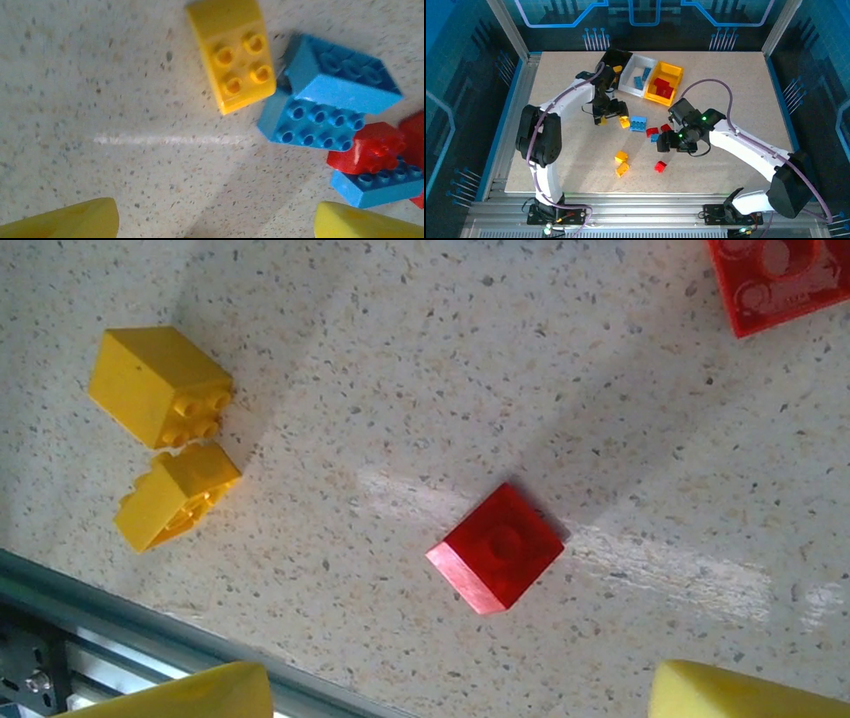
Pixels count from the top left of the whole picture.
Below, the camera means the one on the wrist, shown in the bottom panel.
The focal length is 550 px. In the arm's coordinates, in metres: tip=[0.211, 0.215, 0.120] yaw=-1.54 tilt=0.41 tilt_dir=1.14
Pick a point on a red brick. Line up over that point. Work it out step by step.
Red brick: pixel (494, 547)
Going straight down, the gripper lands at: (573, 500)
Offset right in the image ≈ -0.022 m
Offset up in the image ≈ -0.013 m
Image right, in the arm's axes = (cos(yaw), sin(yaw)) = (cos(-1.54), sin(-1.54)) = (0.031, -1.000)
Image up, in the arm's axes = (-sin(yaw), cos(yaw)) = (1.000, 0.031)
Move = offset right × image right + offset up × image up = -0.022 × (0.031, -1.000) + (-0.013) × (1.000, 0.031) = (-0.014, 0.022) m
Target = tip + move = (0.211, 0.215) + (-0.014, 0.022) = (0.197, 0.237) m
Distance to move = √((-0.014)² + 0.022²) = 0.026 m
Lined up already (within 0.02 m)? 0.026 ≥ 0.02, so no
